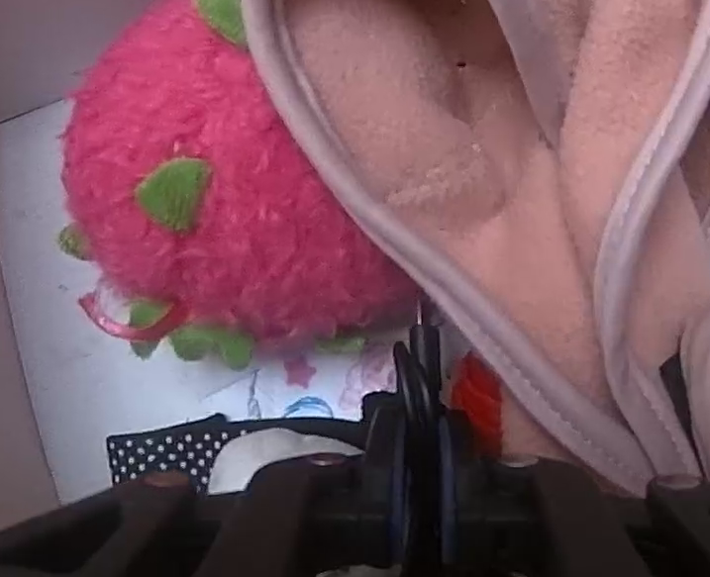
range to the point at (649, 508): 8.9 centimetres
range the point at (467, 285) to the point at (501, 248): 1.1 centimetres
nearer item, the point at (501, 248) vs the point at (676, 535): The point at (676, 535)
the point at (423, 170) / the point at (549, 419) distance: 5.1 centimetres
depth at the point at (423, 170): 13.6 centimetres
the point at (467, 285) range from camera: 12.9 centimetres
